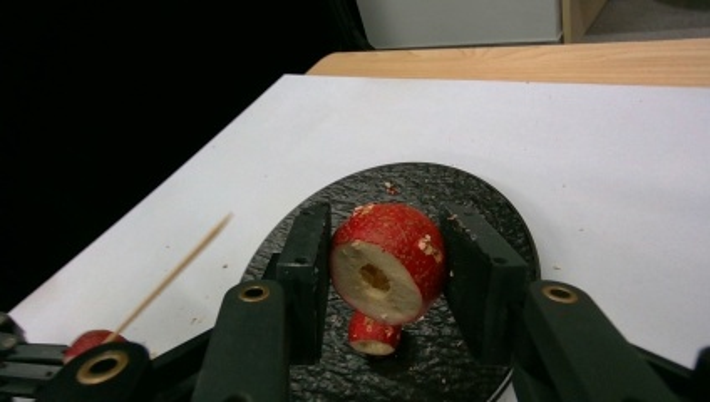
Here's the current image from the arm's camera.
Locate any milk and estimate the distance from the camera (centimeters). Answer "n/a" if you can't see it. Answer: n/a
Any round red slice in view? Return a boolean. Answer: True
Order the point at x=354, y=240 and the point at x=186, y=309 by distance to the camera: which is closest? Answer: The point at x=354, y=240.
